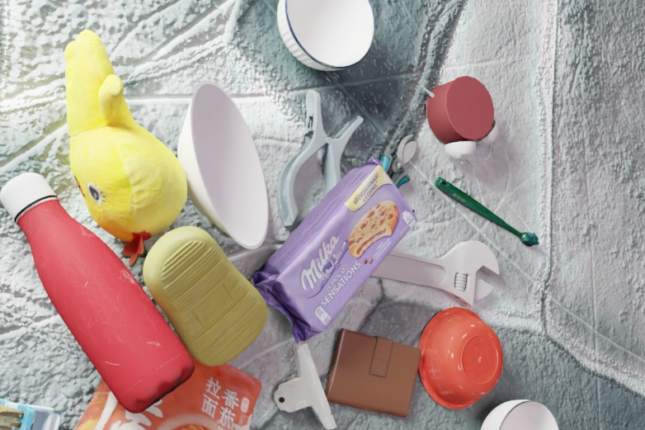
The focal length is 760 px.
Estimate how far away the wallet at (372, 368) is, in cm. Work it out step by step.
Opposite edges: (331, 364), (415, 383)
Physical size ≈ 10.2 cm
Size in pixels = √((415 - 331)² + (383 - 364)²) = 86 px
Depth = focal length × physical size / size in pixels = 760 × 10.2 / 86 = 90.1 cm
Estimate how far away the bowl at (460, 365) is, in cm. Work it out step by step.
Opposite edges: (459, 307), (459, 409)
Physical size ≈ 13.0 cm
Size in pixels = 409 - 307 = 102 px
Depth = focal length × physical size / size in pixels = 760 × 13.0 / 102 = 96.9 cm
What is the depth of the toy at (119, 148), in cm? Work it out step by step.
Opposite edges: (65, 48), (175, 220)
Physical size ≈ 18.6 cm
Size in pixels = √((175 - 65)² + (220 - 48)²) = 204 px
Depth = focal length × physical size / size in pixels = 760 × 18.6 / 204 = 69.3 cm
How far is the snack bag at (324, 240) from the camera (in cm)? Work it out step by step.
Opposite edges: (394, 182), (278, 311)
Physical size ≈ 19.1 cm
Size in pixels = √((394 - 278)² + (311 - 182)²) = 173 px
Depth = focal length × physical size / size in pixels = 760 × 19.1 / 173 = 83.9 cm
